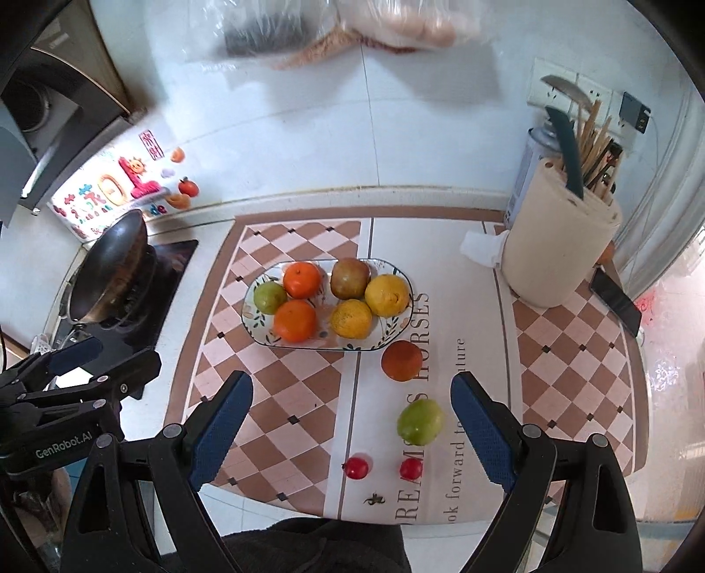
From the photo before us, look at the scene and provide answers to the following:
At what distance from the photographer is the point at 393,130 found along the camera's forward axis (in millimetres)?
398

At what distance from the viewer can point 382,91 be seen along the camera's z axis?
0.334m

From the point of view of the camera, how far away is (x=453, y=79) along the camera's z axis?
293 millimetres

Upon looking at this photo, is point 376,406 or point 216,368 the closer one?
point 376,406

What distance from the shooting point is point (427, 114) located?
36.0 cm

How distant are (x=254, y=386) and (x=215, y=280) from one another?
250 mm

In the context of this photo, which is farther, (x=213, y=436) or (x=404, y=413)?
(x=404, y=413)

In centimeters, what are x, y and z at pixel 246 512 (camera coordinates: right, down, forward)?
(-47.6, 97.8, 89.1)

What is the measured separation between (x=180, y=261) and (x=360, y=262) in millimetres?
459

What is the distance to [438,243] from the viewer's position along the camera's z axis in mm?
478

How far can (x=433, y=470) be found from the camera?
29.6 cm

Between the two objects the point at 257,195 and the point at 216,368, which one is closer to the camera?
the point at 216,368

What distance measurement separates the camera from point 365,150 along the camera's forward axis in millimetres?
443

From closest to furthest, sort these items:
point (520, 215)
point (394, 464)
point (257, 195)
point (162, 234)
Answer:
point (394, 464)
point (520, 215)
point (257, 195)
point (162, 234)

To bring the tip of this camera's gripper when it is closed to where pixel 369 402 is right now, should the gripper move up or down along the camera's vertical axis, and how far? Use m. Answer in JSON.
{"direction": "down", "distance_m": 0.107}

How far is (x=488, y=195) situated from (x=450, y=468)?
1.634 feet

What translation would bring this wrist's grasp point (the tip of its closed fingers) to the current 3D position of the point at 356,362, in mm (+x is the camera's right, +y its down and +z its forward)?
(7, 57, 261)

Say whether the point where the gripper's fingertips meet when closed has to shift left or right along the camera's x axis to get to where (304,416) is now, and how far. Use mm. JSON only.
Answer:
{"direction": "left", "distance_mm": 67}

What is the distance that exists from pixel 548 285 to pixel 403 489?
36.2cm

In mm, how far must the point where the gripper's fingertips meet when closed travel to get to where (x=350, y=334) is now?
240

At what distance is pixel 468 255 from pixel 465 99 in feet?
0.901

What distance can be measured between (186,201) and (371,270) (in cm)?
51.2

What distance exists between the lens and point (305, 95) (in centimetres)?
34.8

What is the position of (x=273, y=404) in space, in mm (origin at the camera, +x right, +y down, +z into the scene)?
(-115, 158, 374)

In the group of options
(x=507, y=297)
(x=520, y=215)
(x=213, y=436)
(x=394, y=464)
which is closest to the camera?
(x=213, y=436)

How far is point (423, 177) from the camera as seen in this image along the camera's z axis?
48.0cm

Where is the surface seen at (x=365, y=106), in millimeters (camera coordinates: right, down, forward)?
(24, -314, 361)
